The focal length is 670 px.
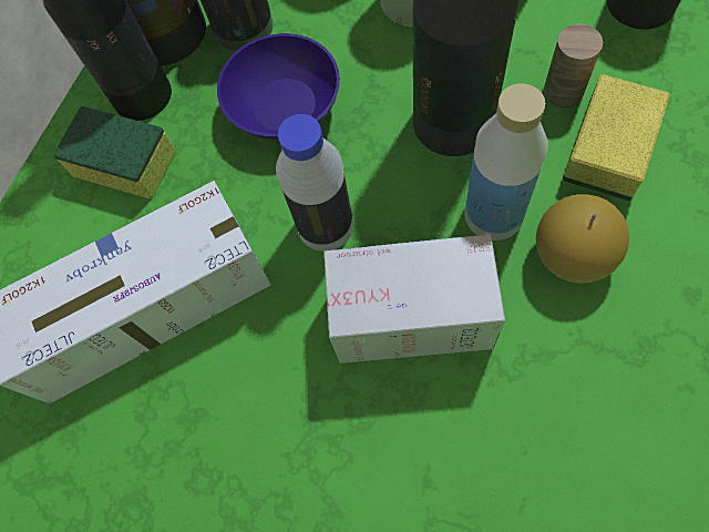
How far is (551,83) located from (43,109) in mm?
803

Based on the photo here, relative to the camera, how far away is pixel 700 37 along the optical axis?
644mm

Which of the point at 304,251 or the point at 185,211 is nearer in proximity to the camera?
the point at 185,211

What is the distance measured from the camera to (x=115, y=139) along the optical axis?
60.7cm

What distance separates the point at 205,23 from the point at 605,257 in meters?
0.462

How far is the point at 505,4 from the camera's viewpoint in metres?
0.452

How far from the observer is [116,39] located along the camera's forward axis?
1.855 ft

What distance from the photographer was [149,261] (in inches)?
20.39

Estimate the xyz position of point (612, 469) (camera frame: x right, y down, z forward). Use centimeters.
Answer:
(19.4, 15.3, 50.6)

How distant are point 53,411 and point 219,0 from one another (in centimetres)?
39.1

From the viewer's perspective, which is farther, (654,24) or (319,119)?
(654,24)

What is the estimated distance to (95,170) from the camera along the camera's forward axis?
0.602 m

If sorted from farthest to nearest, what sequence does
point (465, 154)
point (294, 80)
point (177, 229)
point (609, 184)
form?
1. point (294, 80)
2. point (465, 154)
3. point (609, 184)
4. point (177, 229)

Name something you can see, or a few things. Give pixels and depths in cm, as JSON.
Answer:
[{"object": "bottle", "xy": [314, 184], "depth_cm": 48.9}, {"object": "sponge", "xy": [616, 137], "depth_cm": 56.8}, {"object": "box", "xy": [413, 298], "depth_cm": 48.7}]

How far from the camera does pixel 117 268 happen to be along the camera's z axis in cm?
51.7

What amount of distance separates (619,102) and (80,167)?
0.482 metres

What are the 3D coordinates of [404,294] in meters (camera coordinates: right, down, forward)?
(0.037, 0.021, 0.489)

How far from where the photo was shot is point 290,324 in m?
0.569
